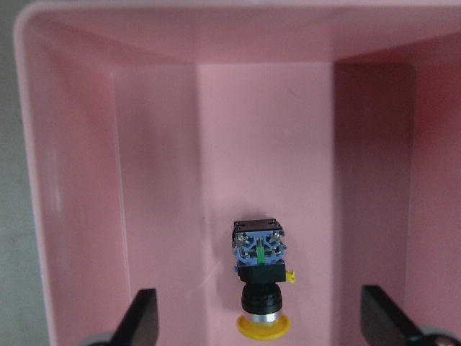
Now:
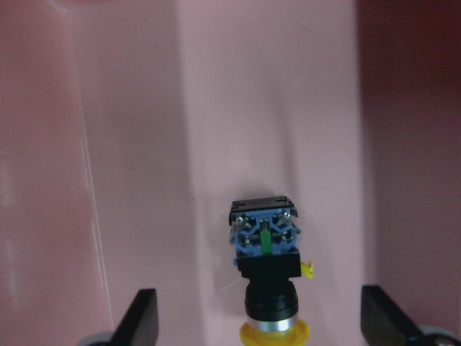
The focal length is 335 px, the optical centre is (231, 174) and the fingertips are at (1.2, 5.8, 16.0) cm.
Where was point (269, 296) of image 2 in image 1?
[261, 296]
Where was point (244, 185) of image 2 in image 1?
[243, 209]
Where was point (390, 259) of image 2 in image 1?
[352, 268]
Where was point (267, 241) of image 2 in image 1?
[261, 254]
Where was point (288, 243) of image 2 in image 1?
[277, 256]
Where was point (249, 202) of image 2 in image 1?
[247, 223]
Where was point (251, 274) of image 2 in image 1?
[248, 279]
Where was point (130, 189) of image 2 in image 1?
[153, 208]
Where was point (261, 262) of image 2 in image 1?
[256, 270]
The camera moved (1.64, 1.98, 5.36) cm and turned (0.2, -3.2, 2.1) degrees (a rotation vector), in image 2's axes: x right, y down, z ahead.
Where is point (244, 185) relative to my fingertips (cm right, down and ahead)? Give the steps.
In image 1: (243, 209)
Lens distortion: small
Corrected for the turn = (243, 209) rotated by (-0.2, 3.2, -2.1) degrees = (263, 210)
Shift in y = 210 − 185 = 25 px
Pixels from centre = 210 − 174 = 36 px
Depth = (focal length × move down − pixels from centre × move ahead) / shift = (335 × 1.98 − 36 × 5.36) / 25 = (663.3 − 192.96) / 25 = 470.34 / 25 = 18.8 cm
Right of the camera = (x − centre x) × depth / focal length = (244 − 231) × 18.8 / 335 = 0.7 cm
Down from the camera = (y − centre y) × depth / focal length = (185 − 174) × 18.8 / 335 = 0.6 cm
Offset = (right, down, depth) − fingertips = (0.7, 0.6, 18.8) − (1.2, 5.8, 16.0) = (-0.5, -5.2, 2.8) cm
Between the fingers? no
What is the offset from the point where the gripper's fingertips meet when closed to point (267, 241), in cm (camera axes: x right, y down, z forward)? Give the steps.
In image 1: (261, 254)
Lens distortion: small
Corrected for the turn = (261, 254) rotated by (-0.2, 3.2, -2.1) degrees = (283, 254)
Shift in x = 283 − 267 = 16 px
Pixels from centre = 283 − 231 = 52 px
Depth = (focal length × move right − pixels from centre × move ahead) / shift = (335 × 1.64 − 52 × 5.36) / 16 = (549.4 − 278.72) / 16 = 270.68 / 16 = 16.9 cm
Right of the camera = (x − centre x) × depth / focal length = (267 − 231) × 16.9 / 335 = 1.8 cm
Down from the camera = (y − centre y) × depth / focal length = (241 − 174) × 16.9 / 335 = 3.4 cm
Offset = (right, down, depth) − fingertips = (1.8, 3.4, 16.9) − (1.2, 5.8, 16.0) = (0.6, -2.4, 0.9) cm
Between the fingers? no
